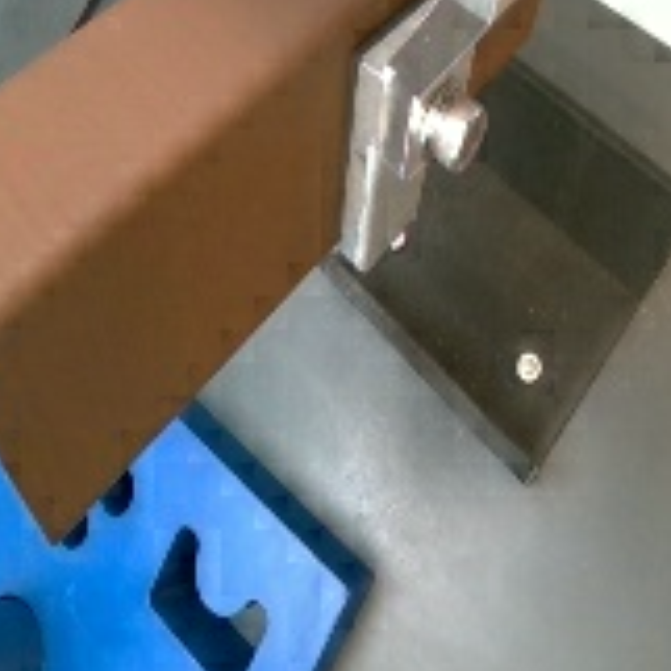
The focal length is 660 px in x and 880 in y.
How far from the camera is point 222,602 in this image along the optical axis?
27.5 cm

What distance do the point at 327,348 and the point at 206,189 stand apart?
0.228m

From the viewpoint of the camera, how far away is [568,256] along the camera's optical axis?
29.7cm

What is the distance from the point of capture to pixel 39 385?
9.3 centimetres

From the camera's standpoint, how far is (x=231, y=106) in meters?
0.101

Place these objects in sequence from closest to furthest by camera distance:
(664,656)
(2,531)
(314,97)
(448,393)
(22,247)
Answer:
(22,247) < (314,97) < (448,393) < (664,656) < (2,531)

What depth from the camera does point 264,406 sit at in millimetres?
334

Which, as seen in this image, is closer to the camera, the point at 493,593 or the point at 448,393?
the point at 448,393

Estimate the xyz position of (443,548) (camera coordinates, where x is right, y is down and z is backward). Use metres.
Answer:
(0.048, 0.072, -0.303)

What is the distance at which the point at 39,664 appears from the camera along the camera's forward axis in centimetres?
29.3

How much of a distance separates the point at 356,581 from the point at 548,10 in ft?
0.726

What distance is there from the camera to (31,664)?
11.33 inches

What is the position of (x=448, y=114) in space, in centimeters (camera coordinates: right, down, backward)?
(2.0, -3.0, -12.0)

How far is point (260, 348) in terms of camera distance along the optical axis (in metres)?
0.339

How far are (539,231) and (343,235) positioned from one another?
0.598 feet

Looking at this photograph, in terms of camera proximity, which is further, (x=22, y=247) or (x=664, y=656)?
(x=664, y=656)

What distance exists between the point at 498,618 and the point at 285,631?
0.095 m

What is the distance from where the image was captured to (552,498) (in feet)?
0.965

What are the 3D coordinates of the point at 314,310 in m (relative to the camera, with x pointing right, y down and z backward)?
(-0.011, -0.010, -0.333)

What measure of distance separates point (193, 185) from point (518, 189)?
0.764ft

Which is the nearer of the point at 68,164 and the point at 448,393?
the point at 68,164

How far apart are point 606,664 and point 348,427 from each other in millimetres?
131

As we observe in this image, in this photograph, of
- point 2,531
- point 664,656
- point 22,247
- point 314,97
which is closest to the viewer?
point 22,247
